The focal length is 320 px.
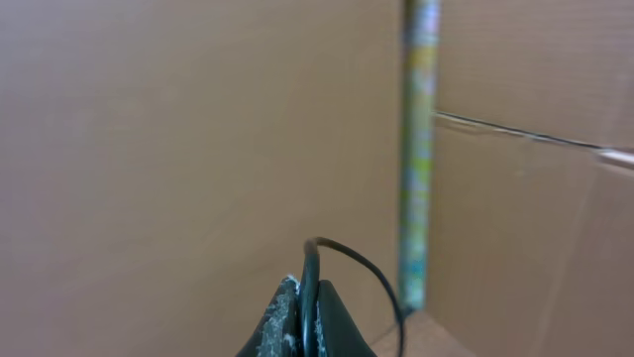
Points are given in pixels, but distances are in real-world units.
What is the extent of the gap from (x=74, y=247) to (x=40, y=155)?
9.1 centimetres

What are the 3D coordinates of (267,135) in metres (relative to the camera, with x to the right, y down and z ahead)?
(-0.054, -0.048, 0.375)

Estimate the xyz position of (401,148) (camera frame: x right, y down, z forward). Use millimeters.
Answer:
(145, -47, 530)

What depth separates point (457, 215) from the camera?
529 millimetres

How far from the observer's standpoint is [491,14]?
15.13 inches

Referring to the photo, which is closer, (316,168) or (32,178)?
(32,178)

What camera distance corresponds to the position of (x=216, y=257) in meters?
0.384

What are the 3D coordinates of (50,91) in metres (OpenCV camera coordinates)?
(-0.212, -0.068, 0.255)

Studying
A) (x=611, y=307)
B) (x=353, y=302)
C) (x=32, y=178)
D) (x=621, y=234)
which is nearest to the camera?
(x=32, y=178)

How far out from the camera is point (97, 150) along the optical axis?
11.22 inches

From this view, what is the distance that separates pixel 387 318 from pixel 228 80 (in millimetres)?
546

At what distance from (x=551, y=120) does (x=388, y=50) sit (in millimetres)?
216

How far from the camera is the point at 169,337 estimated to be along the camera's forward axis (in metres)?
0.382

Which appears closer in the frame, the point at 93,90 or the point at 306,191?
the point at 93,90

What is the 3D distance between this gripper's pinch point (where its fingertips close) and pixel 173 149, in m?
0.274

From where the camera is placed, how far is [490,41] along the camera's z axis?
395mm

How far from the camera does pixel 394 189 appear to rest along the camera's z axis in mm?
537

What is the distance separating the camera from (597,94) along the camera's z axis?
0.322 m

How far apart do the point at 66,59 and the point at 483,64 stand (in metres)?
0.450

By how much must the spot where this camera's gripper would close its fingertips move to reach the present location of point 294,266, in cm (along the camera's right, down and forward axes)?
(-2.7, 9.3, 36.5)

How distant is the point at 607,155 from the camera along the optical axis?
33.4 centimetres

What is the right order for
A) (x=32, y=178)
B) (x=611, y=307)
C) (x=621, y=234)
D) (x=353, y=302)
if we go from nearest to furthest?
1. (x=32, y=178)
2. (x=621, y=234)
3. (x=611, y=307)
4. (x=353, y=302)

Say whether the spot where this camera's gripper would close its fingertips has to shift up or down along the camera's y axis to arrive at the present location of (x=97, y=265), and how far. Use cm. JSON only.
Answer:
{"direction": "down", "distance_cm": 5.2}

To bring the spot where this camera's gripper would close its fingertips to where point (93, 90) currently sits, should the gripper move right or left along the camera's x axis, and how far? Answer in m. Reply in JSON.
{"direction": "left", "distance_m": 0.187}

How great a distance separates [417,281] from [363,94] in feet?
1.397

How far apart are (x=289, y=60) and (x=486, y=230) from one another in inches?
15.01

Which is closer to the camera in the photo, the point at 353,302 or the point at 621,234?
the point at 621,234
